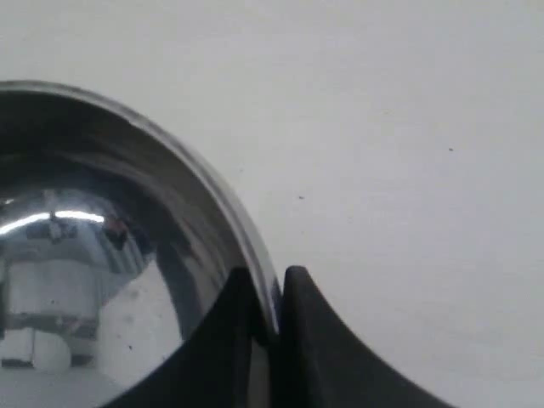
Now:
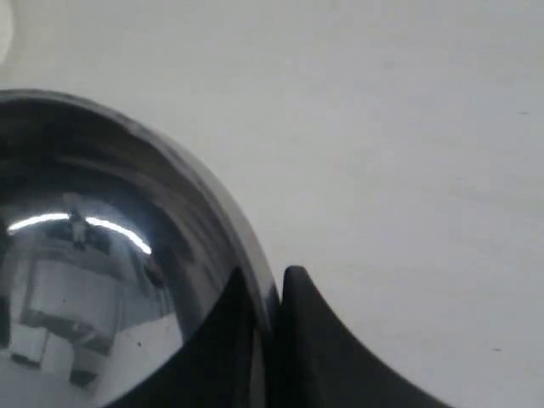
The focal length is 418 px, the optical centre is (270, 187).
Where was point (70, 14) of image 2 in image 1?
out of view
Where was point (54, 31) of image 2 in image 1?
out of view
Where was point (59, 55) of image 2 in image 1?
out of view
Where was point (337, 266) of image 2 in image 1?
out of view
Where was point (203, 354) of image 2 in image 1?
on the gripper
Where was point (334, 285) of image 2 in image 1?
out of view
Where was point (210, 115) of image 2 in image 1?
out of view
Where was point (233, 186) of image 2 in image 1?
out of view
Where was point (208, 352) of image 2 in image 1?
on the gripper
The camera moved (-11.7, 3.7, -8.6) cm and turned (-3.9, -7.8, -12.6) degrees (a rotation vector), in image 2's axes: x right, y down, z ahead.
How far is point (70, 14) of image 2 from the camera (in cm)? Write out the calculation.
Match in image 1: out of view, so can't triangulate
Estimated depth: about 32.0 cm
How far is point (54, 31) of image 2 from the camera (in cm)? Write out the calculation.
Match in image 1: out of view, so can't triangulate
Estimated depth: about 32.2 cm
